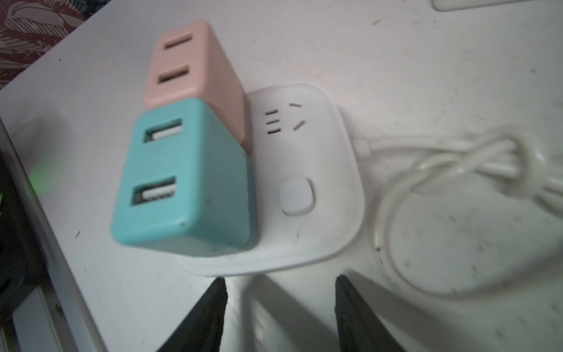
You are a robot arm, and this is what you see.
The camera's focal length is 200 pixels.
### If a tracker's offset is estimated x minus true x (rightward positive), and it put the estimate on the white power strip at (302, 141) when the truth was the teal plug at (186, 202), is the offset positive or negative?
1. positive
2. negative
1

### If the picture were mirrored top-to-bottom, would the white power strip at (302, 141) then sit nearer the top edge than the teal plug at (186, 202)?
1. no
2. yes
1

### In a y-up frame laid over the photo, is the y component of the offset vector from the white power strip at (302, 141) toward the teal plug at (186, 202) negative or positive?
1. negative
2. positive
1

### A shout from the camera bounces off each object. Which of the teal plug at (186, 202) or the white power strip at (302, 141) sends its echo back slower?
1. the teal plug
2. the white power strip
2

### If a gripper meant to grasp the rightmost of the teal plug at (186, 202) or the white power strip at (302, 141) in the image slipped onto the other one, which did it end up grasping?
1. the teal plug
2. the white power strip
1

